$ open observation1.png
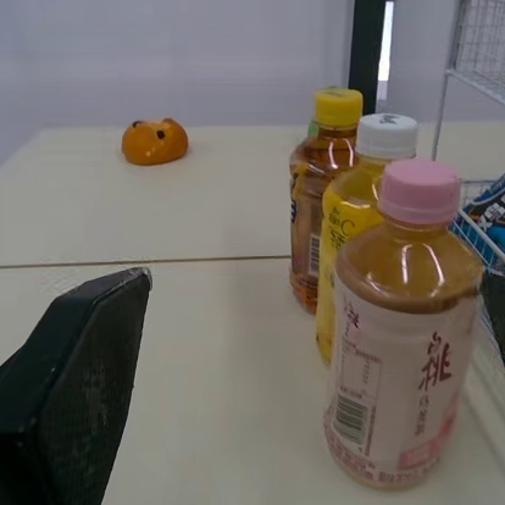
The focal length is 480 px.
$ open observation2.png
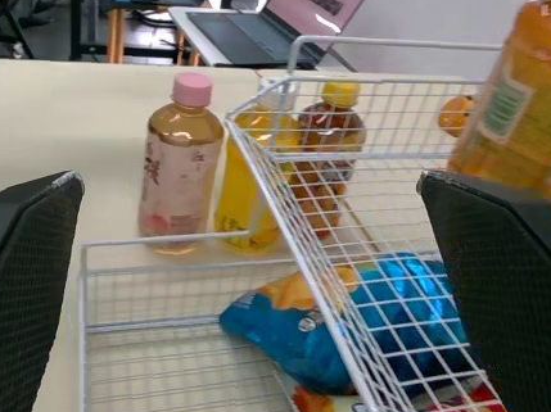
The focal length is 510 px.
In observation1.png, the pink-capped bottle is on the right.
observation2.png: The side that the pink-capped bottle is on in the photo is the left.
